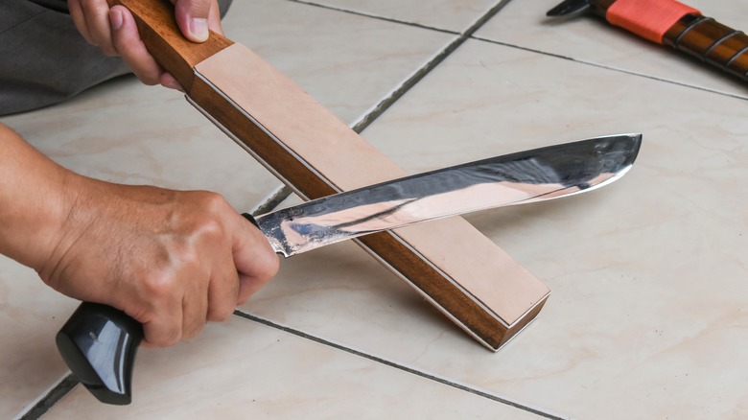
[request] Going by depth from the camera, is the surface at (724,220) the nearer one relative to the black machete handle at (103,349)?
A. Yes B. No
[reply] B
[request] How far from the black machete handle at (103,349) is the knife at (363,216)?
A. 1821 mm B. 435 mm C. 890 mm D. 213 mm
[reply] D
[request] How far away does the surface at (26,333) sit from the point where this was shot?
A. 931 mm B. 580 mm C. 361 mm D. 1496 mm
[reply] A
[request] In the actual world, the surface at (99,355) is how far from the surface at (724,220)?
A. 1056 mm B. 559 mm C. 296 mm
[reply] B
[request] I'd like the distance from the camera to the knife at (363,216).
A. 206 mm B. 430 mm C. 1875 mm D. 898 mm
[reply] D
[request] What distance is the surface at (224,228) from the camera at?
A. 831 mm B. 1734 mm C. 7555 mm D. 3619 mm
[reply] A
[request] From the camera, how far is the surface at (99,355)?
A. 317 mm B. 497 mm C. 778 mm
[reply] C
